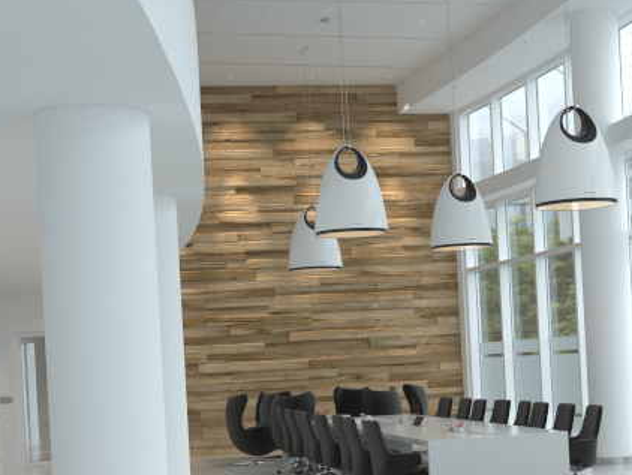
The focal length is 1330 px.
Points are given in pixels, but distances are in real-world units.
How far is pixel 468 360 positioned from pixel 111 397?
17630 mm

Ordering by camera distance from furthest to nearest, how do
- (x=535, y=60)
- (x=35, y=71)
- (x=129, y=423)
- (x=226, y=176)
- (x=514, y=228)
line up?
(x=226, y=176)
(x=514, y=228)
(x=535, y=60)
(x=129, y=423)
(x=35, y=71)

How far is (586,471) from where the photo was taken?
1677cm

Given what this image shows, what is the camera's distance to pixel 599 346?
1764 cm

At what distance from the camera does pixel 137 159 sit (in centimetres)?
778

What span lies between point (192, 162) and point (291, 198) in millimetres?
14736

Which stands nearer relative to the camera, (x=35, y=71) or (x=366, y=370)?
(x=35, y=71)

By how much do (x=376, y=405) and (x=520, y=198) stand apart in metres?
4.84

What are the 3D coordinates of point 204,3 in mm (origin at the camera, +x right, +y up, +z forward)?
(-1544, 3254, 19228)

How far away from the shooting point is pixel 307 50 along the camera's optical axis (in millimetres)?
22199

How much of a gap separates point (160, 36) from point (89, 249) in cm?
166

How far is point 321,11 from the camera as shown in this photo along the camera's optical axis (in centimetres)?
1982

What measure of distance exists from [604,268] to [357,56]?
690cm

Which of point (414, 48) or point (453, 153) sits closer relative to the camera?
point (414, 48)

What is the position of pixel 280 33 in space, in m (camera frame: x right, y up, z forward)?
(-0.52, 3.13, 21.06)

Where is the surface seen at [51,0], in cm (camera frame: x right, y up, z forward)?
(-106, 95, 558)

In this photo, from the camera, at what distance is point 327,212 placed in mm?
15630

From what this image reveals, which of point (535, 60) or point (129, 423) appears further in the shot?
point (535, 60)

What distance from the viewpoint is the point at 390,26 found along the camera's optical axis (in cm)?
2083

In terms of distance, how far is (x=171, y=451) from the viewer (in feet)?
37.1

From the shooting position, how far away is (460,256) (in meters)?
24.9

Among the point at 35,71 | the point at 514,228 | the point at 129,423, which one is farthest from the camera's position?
the point at 514,228

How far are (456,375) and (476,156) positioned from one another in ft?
13.5
